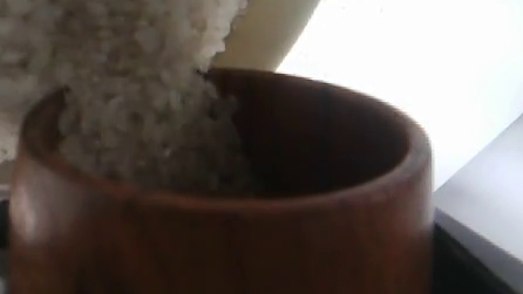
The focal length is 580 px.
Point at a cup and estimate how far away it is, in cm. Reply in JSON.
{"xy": [219, 243], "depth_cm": 6.8}
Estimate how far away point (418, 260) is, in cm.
8.7
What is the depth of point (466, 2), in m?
0.37
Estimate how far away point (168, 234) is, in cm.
6.8
